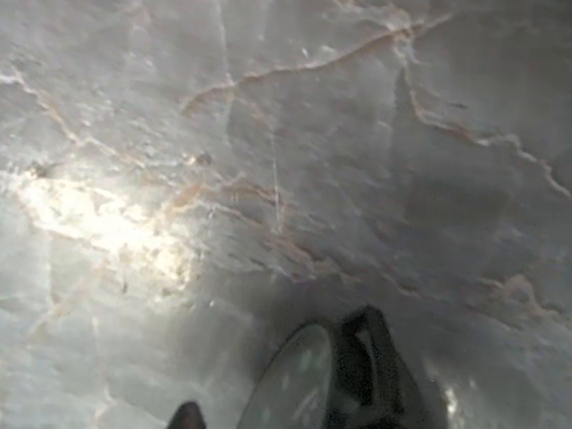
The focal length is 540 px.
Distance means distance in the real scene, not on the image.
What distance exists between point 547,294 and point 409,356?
0.03m

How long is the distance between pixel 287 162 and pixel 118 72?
1.49 inches

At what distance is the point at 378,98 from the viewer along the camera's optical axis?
103 millimetres

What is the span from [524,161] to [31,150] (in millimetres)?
99

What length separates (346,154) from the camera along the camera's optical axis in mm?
106

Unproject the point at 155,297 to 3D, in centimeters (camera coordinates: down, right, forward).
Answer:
(1.5, -2.8, 11.6)

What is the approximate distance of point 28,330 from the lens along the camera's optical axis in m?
0.12

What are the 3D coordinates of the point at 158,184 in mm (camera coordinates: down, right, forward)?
(-6, -26, 110)

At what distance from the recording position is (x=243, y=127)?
0.11m

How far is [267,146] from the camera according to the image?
0.349 feet

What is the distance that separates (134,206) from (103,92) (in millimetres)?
22

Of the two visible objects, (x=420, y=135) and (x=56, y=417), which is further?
(x=56, y=417)

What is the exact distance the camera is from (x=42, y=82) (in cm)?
10.5

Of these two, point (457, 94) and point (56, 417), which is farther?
point (56, 417)

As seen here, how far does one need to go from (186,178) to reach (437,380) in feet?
0.21

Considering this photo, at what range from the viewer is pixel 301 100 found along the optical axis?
0.340 feet

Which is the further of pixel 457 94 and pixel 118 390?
pixel 118 390

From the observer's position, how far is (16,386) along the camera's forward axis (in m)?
0.12

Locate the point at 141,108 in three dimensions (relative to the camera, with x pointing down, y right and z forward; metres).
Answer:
(-0.020, -0.029, 0.106)

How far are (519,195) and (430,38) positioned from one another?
0.03m

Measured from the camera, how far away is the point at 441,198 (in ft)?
0.35
